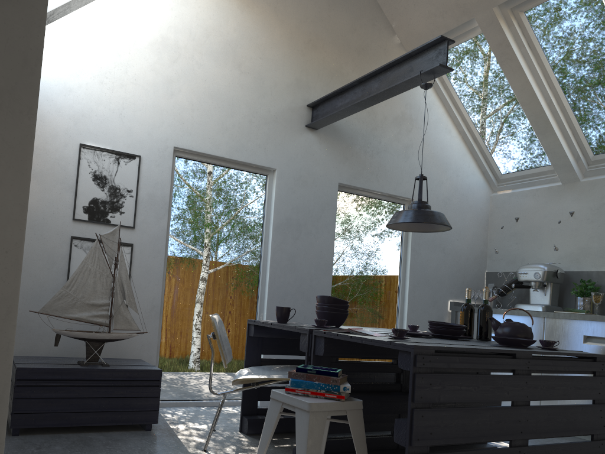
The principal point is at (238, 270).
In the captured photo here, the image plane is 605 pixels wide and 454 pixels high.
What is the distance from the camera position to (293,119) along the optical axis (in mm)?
4757

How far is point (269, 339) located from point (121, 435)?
1214 millimetres

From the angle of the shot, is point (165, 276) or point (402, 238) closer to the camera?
point (165, 276)

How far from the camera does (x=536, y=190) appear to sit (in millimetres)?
5457

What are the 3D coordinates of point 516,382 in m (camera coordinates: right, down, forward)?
(1.37, 0.55, 2.56)

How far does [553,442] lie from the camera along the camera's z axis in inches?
163

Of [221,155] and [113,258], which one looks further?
[221,155]

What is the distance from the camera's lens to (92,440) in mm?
3127

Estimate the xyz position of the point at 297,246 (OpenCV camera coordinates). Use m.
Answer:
(0.54, -0.23, 4.75)

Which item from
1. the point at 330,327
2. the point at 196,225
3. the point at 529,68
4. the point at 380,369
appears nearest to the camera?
the point at 380,369

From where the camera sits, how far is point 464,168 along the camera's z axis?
5.76 metres

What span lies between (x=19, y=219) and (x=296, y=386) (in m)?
1.42

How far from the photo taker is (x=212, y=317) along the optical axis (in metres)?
3.19

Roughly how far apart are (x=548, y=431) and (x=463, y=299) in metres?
3.23

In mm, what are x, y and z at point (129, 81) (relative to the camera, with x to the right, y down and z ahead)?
(-843, -1491, 4073)

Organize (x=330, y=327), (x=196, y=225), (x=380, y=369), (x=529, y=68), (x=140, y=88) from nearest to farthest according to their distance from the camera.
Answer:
(x=380, y=369) → (x=330, y=327) → (x=140, y=88) → (x=196, y=225) → (x=529, y=68)

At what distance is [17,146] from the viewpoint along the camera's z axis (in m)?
2.04

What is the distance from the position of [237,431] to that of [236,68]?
9.89 ft

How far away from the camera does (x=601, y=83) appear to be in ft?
14.7

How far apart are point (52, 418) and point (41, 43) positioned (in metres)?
2.16

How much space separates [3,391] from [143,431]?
1575mm

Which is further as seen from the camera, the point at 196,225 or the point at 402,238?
the point at 402,238

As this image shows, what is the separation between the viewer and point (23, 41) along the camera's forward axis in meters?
2.05
